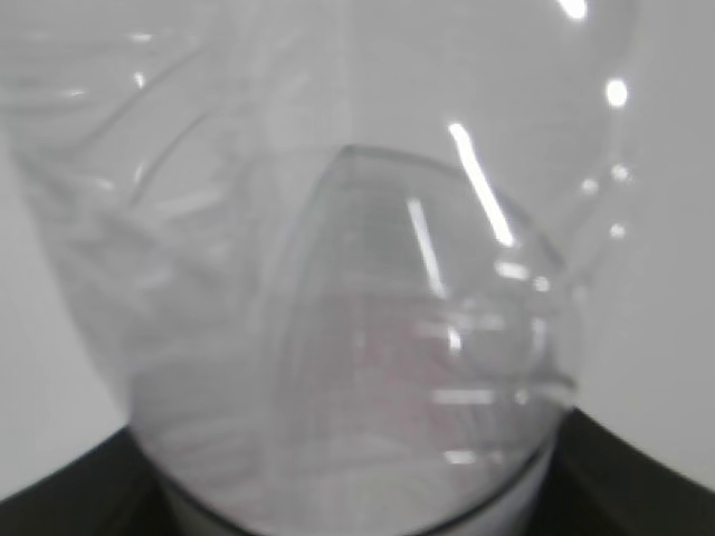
| the spot at pixel (92, 428) depth estimate | 14.1 inches. |
| the spot at pixel (651, 222) depth value | 12.4 inches. |
| camera depth of the spot at pixel (6, 314) | 11.5 inches. |
| estimated 3D distance, the spot at pixel (660, 316) to the spot at pixel (673, 229) | 2.0 inches. |
| the spot at pixel (660, 316) z-depth | 11.6 inches. |
| the spot at pixel (673, 229) depth estimate | 12.2 inches. |
| the spot at pixel (85, 427) distance from lens | 14.0 inches. |
| the spot at pixel (666, 360) distance from viewpoint | 11.4 inches. |
